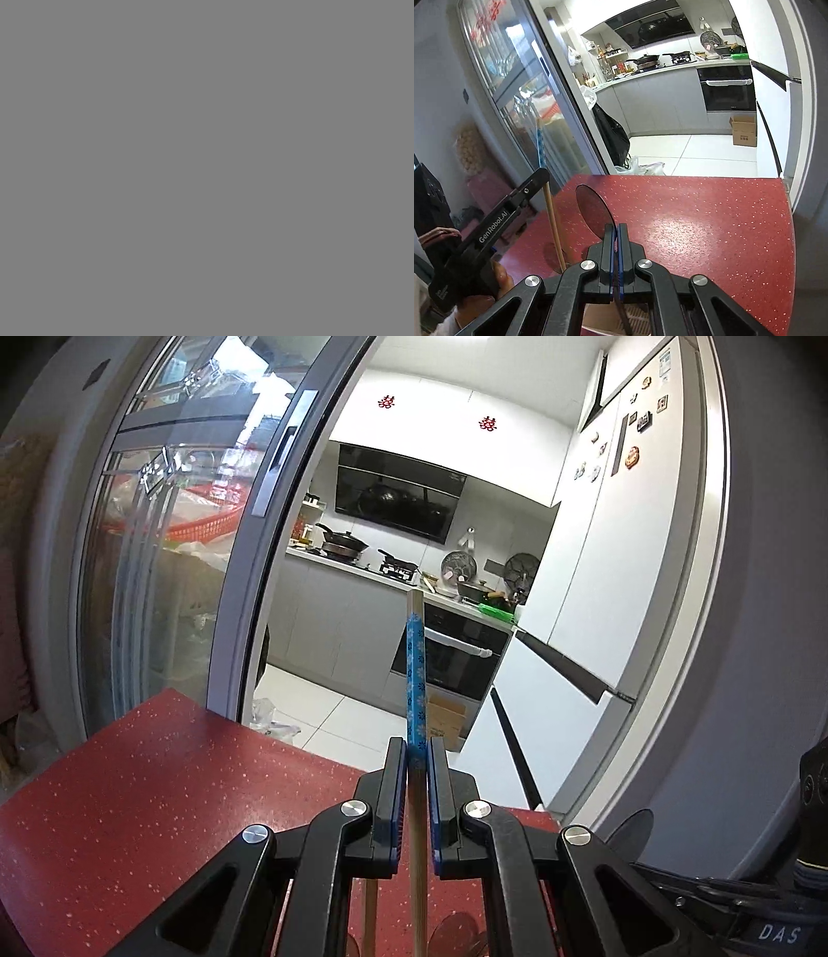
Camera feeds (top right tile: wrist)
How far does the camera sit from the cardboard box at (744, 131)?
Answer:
approximately 129.4 centimeters
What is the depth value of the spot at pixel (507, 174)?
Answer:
approximately 127.4 centimeters
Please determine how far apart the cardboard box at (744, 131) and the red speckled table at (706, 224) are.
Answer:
approximately 140.6 centimeters
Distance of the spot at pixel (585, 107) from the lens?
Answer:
approximately 58.5 centimeters
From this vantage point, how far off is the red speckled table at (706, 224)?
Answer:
approximately 33.5 centimeters
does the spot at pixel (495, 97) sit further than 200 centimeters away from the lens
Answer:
no
